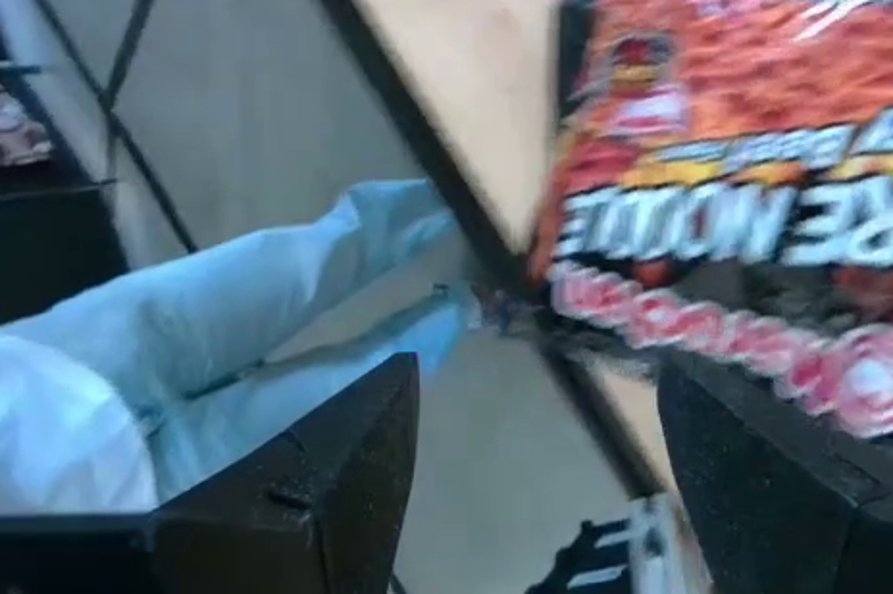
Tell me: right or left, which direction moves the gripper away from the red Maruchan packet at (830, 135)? Left.
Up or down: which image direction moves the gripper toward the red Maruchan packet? Up.
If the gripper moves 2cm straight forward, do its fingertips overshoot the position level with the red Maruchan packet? No.
